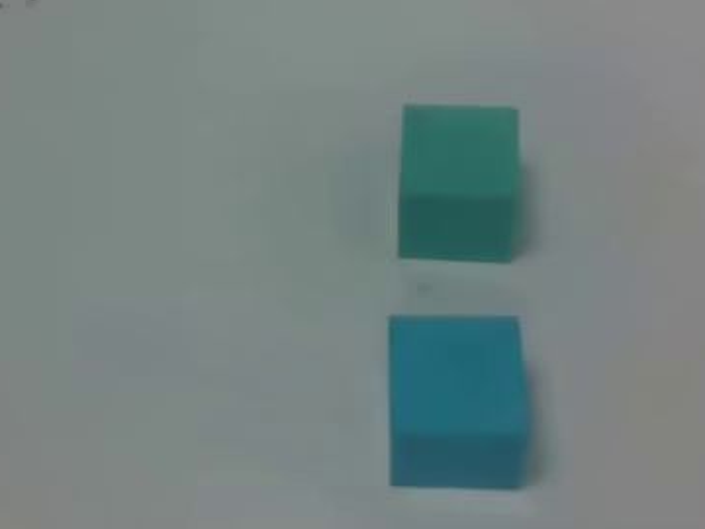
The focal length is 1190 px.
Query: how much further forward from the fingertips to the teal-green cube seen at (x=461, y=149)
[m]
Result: 0.285 m
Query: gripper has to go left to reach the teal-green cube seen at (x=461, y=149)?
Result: no
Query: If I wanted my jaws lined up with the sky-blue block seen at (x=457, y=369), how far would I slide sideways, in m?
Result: right: 0.080 m
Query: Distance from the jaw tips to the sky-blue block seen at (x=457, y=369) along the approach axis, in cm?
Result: 20.9 cm
